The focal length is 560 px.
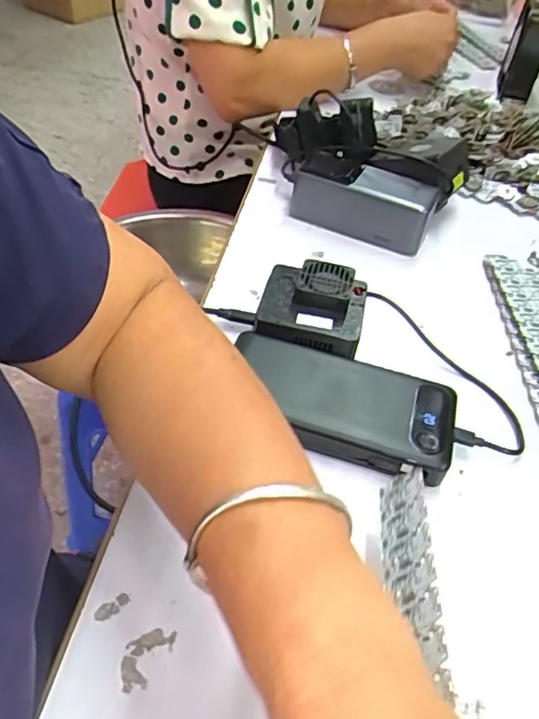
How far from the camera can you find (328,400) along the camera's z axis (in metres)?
0.367

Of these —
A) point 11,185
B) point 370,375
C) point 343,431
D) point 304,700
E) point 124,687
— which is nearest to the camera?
point 304,700

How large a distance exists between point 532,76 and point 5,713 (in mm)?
971

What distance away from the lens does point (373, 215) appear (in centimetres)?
53.0

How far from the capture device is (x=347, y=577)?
0.188 meters

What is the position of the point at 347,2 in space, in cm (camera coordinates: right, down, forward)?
(13.5, -61.8, 97.5)

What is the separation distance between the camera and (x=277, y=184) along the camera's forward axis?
1.973ft

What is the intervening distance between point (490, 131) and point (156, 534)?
657 mm

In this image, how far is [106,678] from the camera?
10.53 inches

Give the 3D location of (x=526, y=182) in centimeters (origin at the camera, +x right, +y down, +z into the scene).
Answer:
(29.6, -20.4, 64.9)

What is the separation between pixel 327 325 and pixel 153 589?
0.211 m

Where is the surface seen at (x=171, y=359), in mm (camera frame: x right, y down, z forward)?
(-42, 0, 244)

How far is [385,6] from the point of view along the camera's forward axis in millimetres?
905

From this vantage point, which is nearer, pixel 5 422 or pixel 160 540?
pixel 5 422

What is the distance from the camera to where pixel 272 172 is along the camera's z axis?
607 millimetres

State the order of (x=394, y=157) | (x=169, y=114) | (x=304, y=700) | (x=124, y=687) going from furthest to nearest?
(x=169, y=114) → (x=394, y=157) → (x=124, y=687) → (x=304, y=700)

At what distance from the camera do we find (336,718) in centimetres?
15.2

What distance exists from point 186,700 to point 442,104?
76.5 centimetres

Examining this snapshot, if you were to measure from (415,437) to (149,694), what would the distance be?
0.204m

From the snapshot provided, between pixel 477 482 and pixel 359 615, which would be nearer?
pixel 359 615

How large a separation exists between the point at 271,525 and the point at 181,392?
71 millimetres

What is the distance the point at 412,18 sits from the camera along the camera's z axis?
764mm

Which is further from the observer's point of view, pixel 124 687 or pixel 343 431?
pixel 343 431
